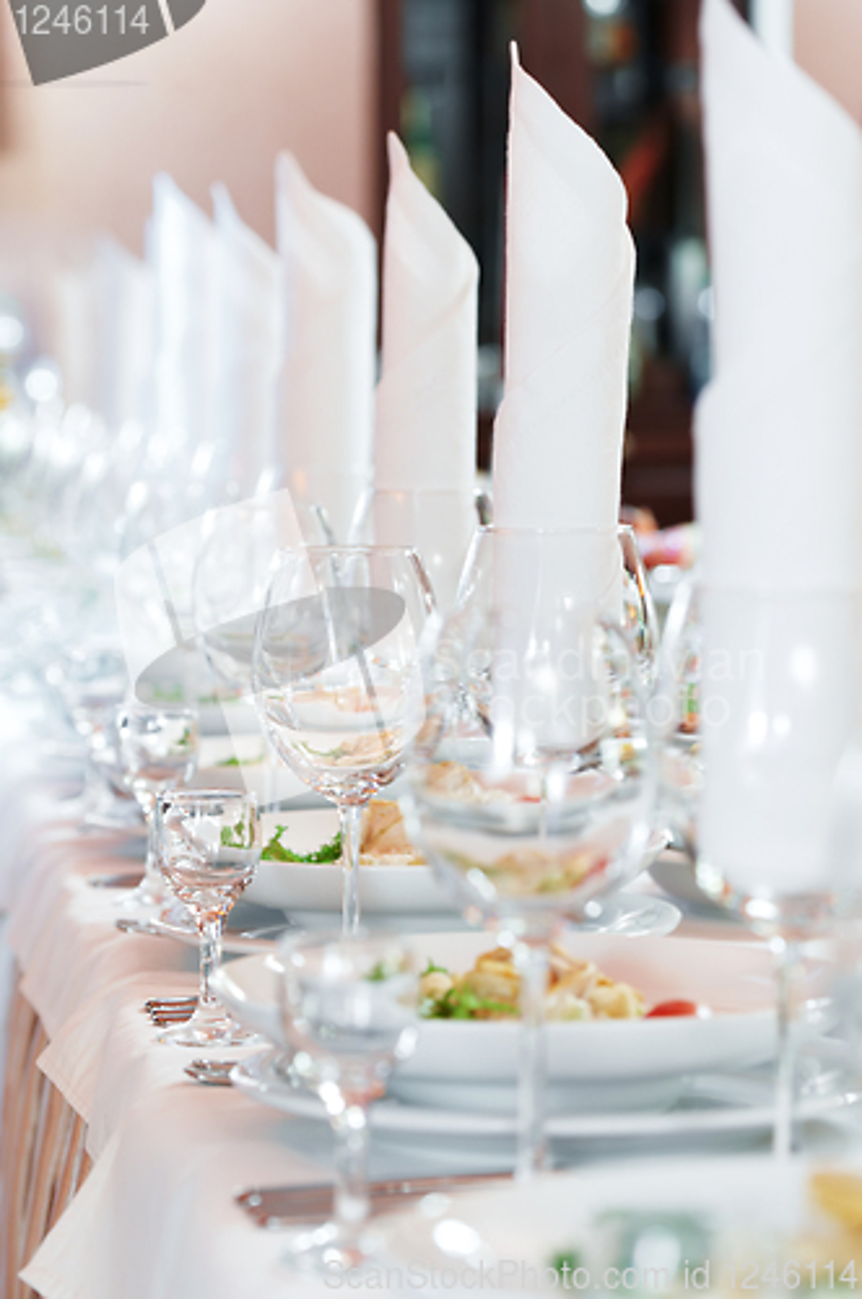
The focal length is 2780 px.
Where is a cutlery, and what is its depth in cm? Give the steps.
Location: (323, 1196)
Endpoints: (242, 1209), (510, 1178)
Apparent size = √((510 - 242)² + (1209 - 1178)²) = 270 px
Real size ≈ 9.2 cm
Depth = focal length × real size / apparent size = 2780 × 9.2 / 270 = 94.7 cm
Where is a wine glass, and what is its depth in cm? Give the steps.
Location: (533, 759)
Endpoints: (523, 1175), (538, 536)
Apparent size = √((538 - 523)² + (1175 - 536)²) = 639 px
Real size ≈ 22.1 cm
Depth = focal length × real size / apparent size = 2780 × 22.1 / 639 = 96.1 cm
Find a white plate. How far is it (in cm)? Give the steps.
Location: (569, 1126)
Endpoints: (232, 1079), (855, 1100)
Apparent size = √((855 - 232)² + (1100 - 1079)²) = 623 px
Real size ≈ 21.8 cm
Depth = focal length × real size / apparent size = 2780 × 21.8 / 623 = 97.3 cm
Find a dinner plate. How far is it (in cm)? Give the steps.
Location: (582, 1043)
Endpoints: (245, 1022), (816, 1011)
Apparent size = √((816 - 245)² + (1022 - 1011)²) = 571 px
Real size ≈ 20.4 cm
Depth = focal length × real size / apparent size = 2780 × 20.4 / 571 = 99.3 cm
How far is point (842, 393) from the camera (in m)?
1.012
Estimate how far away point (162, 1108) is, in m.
1.064
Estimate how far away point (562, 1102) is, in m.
0.999
